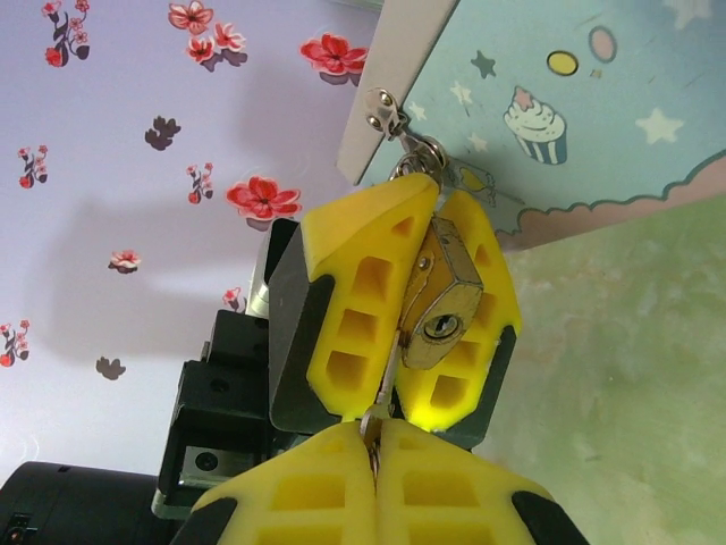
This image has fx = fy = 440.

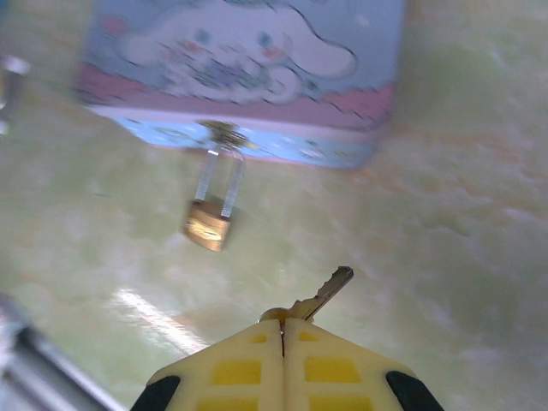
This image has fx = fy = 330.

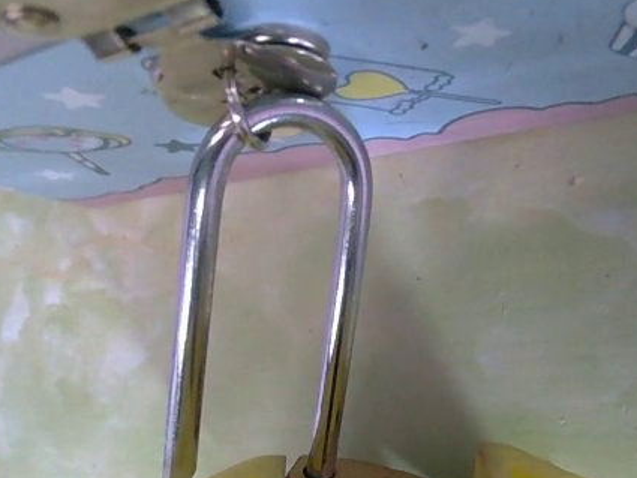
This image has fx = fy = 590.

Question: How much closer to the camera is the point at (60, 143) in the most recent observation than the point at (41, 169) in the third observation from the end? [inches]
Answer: 22.4

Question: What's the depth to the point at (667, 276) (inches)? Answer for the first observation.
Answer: 7.0

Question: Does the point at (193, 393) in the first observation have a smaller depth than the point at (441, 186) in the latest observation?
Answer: No

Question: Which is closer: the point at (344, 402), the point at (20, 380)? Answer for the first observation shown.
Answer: point at (344, 402)

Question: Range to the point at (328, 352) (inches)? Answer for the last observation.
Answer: 3.4

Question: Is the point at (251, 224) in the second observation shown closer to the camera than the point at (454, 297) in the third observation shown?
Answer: No

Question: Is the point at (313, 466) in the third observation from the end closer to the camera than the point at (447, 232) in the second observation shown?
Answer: Yes

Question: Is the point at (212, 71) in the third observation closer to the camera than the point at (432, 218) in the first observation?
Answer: Yes

